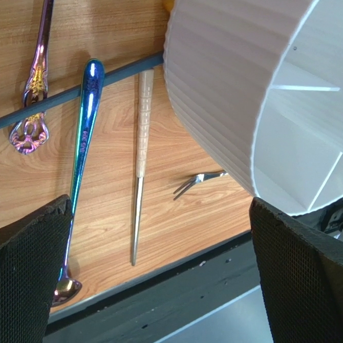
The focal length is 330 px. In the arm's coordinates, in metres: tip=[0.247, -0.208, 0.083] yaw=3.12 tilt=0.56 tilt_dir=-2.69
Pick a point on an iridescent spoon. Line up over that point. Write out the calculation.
Iridescent spoon: pixel (85, 128)
Spot straight below the gripper: (99, 127)
Gap right in the picture: about -0.012 m
Gap up in the picture: about 0.010 m
Picture right, in the arm's axes = (cos(yaw), sin(yaw)) = (cos(3.12), sin(3.12)) = (-1.000, 0.022)
Picture up, in the arm's axes = (-sin(yaw), cos(yaw)) = (-0.022, -1.000)
Move = gap right * picture right + gap up * picture up = -0.012 * (-1.000, 0.022) + 0.010 * (-0.022, -1.000) = (0.012, -0.010) m
Goal = tip + move = (0.247, -0.208) + (0.012, -0.010) = (0.259, -0.218) m
Length of the move = sqrt(0.012^2 + (-0.010)^2) = 0.016 m
Lined up already (within 0.02 m)? 0.016 < 0.02, so yes
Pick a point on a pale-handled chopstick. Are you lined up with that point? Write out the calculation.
Pale-handled chopstick: pixel (140, 166)
Spot straight below the gripper: (99, 127)
Gap right in the picture: about 0.026 m
Gap up in the picture: about -0.036 m
Picture right, in the arm's axes = (cos(yaw), sin(yaw)) = (cos(3.12), sin(3.12)) = (-1.000, 0.022)
Picture up, in the arm's axes = (-sin(yaw), cos(yaw)) = (-0.022, -1.000)
Move = gap right * picture right + gap up * picture up = 0.026 * (-1.000, 0.022) + (-0.036) * (-0.022, -1.000) = (-0.025, 0.037) m
Goal = tip + move = (0.247, -0.208) + (-0.025, 0.037) = (0.222, -0.171) m
Length of the move = sqrt((-0.025)^2 + 0.037^2) = 0.045 m
Lined up (within 0.02 m)? 0.045 >= 0.02, so no
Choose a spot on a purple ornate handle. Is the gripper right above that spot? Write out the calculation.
Purple ornate handle: pixel (36, 67)
Spot straight below the gripper: (99, 127)
Gap right in the picture: about -0.030 m
Gap up in the picture: about 0.046 m
Picture right, in the arm's axes = (cos(yaw), sin(yaw)) = (cos(3.12), sin(3.12)) = (-1.000, 0.022)
Picture up, in the arm's axes = (-sin(yaw), cos(yaw)) = (-0.022, -1.000)
Move = gap right * picture right + gap up * picture up = -0.030 * (-1.000, 0.022) + 0.046 * (-0.022, -1.000) = (0.029, -0.047) m
Goal = tip + move = (0.247, -0.208) + (0.029, -0.047) = (0.276, -0.255) m
Length of the move = sqrt(0.029^2 + (-0.047)^2) = 0.055 m
Lined up (within 0.02 m)? 0.055 >= 0.02, so no
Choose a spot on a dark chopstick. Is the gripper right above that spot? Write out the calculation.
Dark chopstick: pixel (13, 117)
Spot straight below the gripper: (99, 127)
Gap right in the picture: about -0.047 m
Gap up in the picture: about 0.024 m
Picture right, in the arm's axes = (cos(yaw), sin(yaw)) = (cos(3.12), sin(3.12)) = (-1.000, 0.022)
Picture up, in the arm's axes = (-sin(yaw), cos(yaw)) = (-0.022, -1.000)
Move = gap right * picture right + gap up * picture up = -0.047 * (-1.000, 0.022) + 0.024 * (-0.022, -1.000) = (0.046, -0.025) m
Goal = tip + move = (0.247, -0.208) + (0.046, -0.025) = (0.293, -0.233) m
Length of the move = sqrt(0.046^2 + (-0.025)^2) = 0.052 m
Lined up (within 0.02 m)? 0.052 >= 0.02, so no
